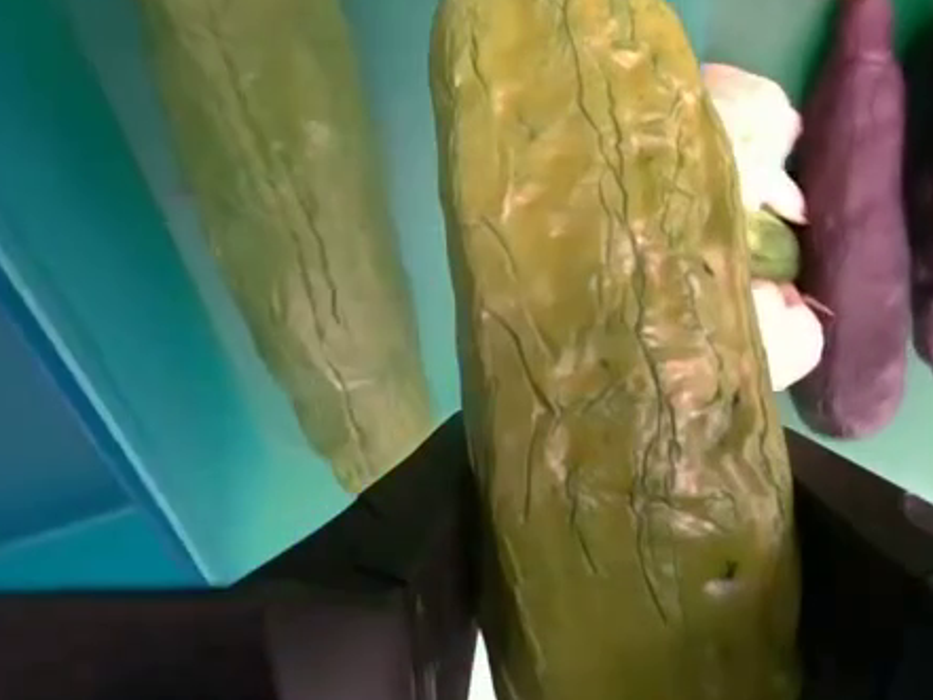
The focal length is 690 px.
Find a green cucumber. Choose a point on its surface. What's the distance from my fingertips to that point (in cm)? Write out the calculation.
Where the fingertips would meet: pixel (597, 451), depth ≈ 10.9 cm
Green cucumber: pixel (618, 314), depth ≈ 7.7 cm
Forward = object depth - fingertip depth = 7.7 - 10.9 = -3.2 cm
Right of the fingertips ≈ -0.1 cm
Down from the fingertips ≈ -2.1 cm
Straight-line distance = √(forward² + right² + down²) = √((-3.2)² + (-0.1)² + (-2.1)²) = 3.8 cm
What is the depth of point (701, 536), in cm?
7.1
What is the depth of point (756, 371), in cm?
7.8
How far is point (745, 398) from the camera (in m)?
0.076
